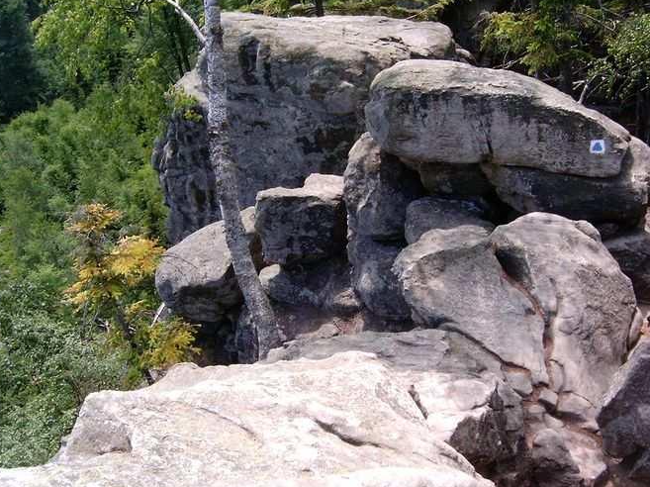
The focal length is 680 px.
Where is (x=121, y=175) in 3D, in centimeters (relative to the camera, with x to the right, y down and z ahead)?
(-1003, -333, 3359)

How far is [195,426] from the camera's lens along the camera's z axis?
4983 mm

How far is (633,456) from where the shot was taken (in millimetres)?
7415

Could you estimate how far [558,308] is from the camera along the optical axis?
8708 mm

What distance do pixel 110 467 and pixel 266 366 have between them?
2.85m

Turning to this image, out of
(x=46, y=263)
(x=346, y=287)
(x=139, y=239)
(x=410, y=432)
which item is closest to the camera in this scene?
(x=410, y=432)

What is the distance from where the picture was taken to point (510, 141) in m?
10.4

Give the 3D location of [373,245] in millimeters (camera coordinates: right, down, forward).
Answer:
(847, 43, 11868)

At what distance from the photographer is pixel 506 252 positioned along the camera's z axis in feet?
30.7

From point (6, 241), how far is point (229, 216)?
2423 centimetres

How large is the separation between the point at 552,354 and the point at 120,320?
948 centimetres

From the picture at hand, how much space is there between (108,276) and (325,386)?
9142 millimetres

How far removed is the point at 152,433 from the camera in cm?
477

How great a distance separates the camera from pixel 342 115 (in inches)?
570

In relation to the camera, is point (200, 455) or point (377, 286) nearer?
point (200, 455)

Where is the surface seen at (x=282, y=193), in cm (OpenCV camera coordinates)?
(-79, -93, 1270)

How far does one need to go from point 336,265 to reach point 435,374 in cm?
599

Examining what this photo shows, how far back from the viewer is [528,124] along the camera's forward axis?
33.4 feet

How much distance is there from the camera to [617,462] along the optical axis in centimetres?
760

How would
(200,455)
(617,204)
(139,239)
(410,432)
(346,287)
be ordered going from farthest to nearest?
(139,239) → (346,287) → (617,204) → (410,432) → (200,455)

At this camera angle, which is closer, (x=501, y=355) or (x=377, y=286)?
(x=501, y=355)

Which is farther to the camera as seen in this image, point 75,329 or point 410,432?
point 75,329

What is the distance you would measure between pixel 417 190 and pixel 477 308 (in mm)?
3665
